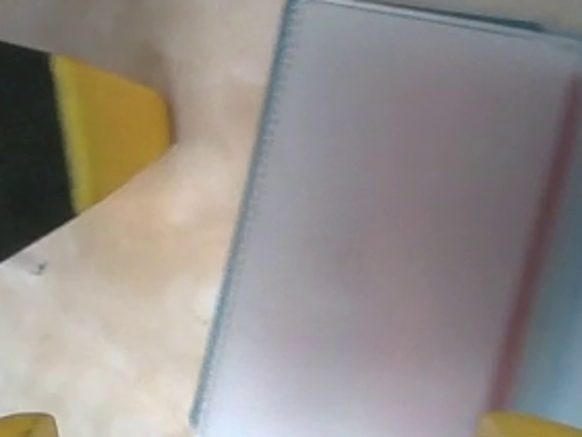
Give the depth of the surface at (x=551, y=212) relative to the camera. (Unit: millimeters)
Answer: around 143 mm
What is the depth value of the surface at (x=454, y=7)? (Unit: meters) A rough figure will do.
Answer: around 0.16 m
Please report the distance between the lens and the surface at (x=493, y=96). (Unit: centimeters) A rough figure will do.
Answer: around 15 cm
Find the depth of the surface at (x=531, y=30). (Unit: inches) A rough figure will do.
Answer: around 6 in
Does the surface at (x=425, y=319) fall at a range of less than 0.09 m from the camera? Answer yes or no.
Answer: no
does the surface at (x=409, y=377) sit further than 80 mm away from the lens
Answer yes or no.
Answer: yes
